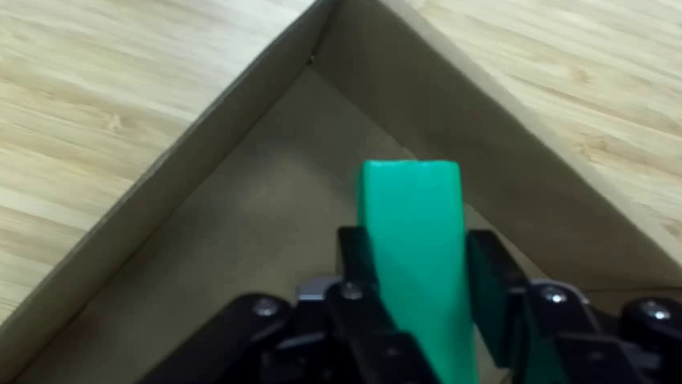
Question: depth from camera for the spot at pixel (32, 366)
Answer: approx. 19.8 cm

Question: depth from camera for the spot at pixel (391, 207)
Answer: approx. 16.5 cm

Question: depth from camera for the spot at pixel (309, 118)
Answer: approx. 23.6 cm

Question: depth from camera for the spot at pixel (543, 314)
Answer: approx. 12.3 cm

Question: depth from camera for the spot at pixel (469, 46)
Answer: approx. 26.1 cm

